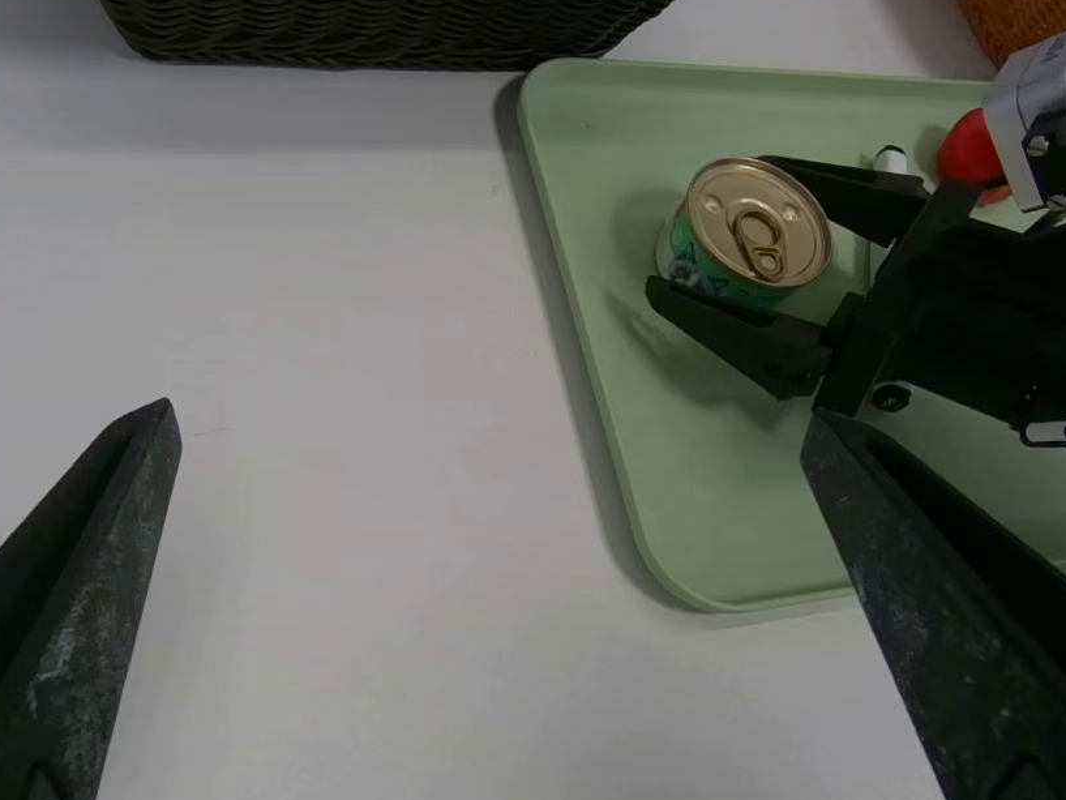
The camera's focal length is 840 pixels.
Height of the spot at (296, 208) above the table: 0.0 cm
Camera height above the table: 27.8 cm
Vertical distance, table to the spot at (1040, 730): 21.2 cm
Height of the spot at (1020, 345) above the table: 8.3 cm
